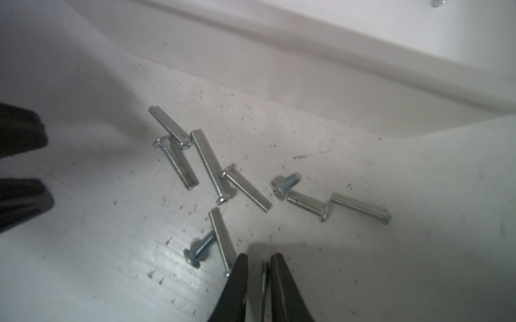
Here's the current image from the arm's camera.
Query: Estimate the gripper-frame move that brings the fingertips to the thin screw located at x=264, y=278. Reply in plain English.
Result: In gripper coordinates, the offset from the fingertips to the thin screw located at x=264, y=278 is 0.3 centimeters to the right, 1.0 centimeters down and 0.2 centimeters back.
